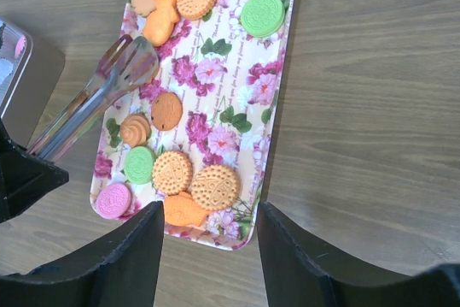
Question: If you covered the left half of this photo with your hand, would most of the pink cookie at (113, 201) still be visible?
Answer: No

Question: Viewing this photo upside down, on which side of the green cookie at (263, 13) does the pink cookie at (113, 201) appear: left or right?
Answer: Right

